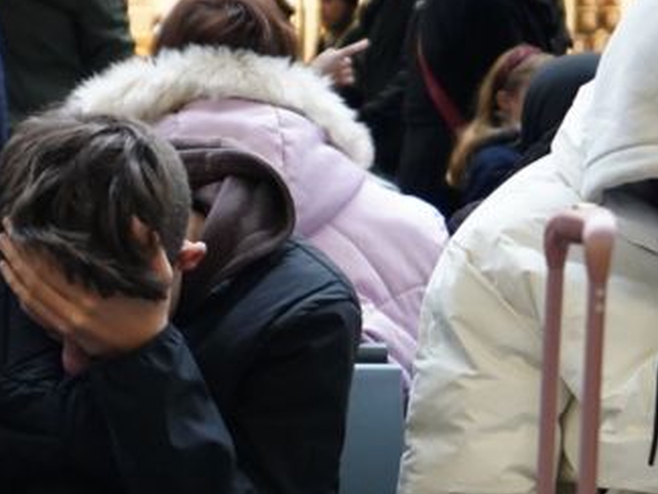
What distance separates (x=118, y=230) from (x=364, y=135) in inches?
48.8

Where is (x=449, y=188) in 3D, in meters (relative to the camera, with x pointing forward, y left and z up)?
(5.82, -0.37, 0.18)

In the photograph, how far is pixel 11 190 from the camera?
2302 millimetres

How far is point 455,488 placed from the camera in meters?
2.58

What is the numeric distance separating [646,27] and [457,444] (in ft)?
2.04

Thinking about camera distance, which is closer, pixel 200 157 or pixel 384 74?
pixel 200 157

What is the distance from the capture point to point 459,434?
8.46 feet

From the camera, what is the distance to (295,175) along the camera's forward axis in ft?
10.7

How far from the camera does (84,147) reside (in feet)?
7.42

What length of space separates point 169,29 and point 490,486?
138cm

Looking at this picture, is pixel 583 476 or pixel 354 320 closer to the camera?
pixel 583 476

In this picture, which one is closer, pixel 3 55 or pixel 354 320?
pixel 354 320

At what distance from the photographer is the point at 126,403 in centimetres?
222

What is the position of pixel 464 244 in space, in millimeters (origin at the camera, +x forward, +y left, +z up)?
(2658, -189, 3)

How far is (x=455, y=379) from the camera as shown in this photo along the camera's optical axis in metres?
2.59

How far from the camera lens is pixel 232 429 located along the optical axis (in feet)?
7.97

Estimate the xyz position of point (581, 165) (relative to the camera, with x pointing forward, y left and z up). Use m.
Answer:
(2.75, -0.36, 0.12)

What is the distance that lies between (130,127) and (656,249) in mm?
780

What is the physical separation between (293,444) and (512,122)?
304cm

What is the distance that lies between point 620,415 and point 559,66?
1916 millimetres

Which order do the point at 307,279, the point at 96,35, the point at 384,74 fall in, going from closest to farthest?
the point at 307,279 → the point at 96,35 → the point at 384,74

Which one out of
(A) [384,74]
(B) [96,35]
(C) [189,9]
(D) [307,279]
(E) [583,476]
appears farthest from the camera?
(A) [384,74]

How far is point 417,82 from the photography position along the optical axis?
592cm
